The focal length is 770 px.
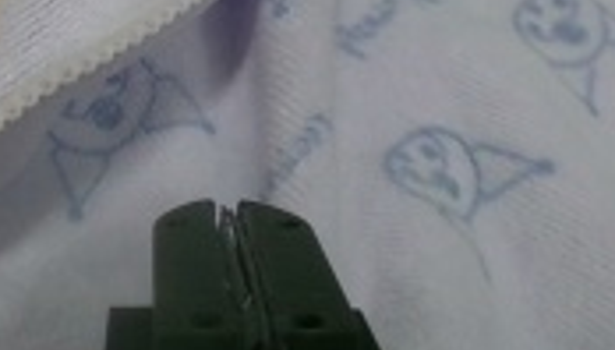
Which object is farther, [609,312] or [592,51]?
[592,51]

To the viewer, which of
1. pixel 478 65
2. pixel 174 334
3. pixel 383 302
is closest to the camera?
pixel 174 334

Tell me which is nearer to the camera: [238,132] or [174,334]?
[174,334]

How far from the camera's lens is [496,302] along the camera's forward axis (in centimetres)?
12.1

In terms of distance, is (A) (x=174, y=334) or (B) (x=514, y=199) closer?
(A) (x=174, y=334)

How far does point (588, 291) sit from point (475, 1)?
70 millimetres

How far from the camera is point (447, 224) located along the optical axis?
0.416 ft

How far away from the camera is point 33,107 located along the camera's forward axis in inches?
3.73

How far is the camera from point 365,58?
147 mm

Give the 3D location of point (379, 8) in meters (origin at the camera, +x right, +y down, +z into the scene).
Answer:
(0.013, -0.032, 0.158)

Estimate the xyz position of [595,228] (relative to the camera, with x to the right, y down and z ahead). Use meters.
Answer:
(0.045, 0.009, 0.135)

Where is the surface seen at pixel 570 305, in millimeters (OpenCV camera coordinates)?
(39, 20, 124)

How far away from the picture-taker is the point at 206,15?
133mm

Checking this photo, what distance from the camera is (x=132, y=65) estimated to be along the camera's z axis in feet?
0.379

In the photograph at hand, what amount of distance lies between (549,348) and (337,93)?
2.08 inches

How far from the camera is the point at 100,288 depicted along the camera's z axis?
0.315 ft

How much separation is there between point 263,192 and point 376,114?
0.032 m

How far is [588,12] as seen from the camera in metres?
0.181

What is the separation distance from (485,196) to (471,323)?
25 mm

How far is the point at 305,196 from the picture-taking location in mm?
116

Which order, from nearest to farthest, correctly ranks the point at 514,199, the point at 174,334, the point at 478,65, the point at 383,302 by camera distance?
1. the point at 174,334
2. the point at 383,302
3. the point at 514,199
4. the point at 478,65

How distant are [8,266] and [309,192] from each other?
4.6 centimetres

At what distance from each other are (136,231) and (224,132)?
2.4 cm
